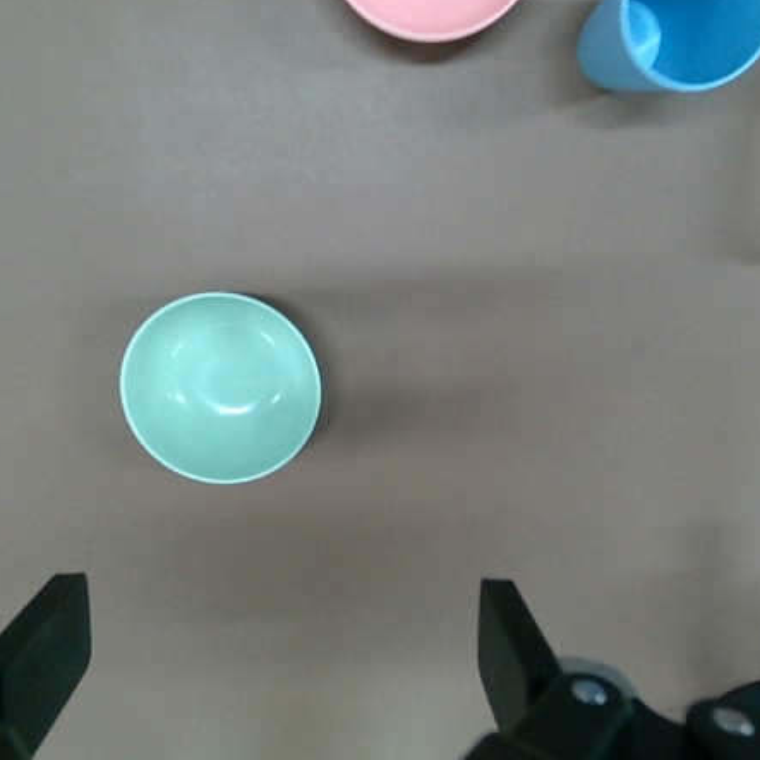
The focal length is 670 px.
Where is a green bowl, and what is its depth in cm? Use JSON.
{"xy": [220, 383], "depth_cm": 49.3}
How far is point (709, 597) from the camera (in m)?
0.543
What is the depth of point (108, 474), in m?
0.522
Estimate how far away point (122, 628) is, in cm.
55.4
